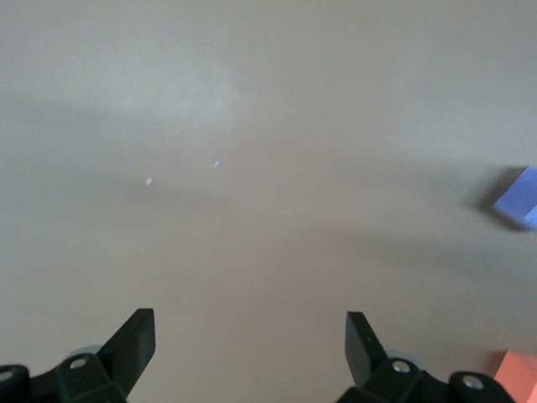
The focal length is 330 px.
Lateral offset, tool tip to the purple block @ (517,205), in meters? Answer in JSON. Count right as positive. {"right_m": 0.303}
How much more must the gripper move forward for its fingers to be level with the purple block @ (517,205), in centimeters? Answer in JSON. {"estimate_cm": 22.5}
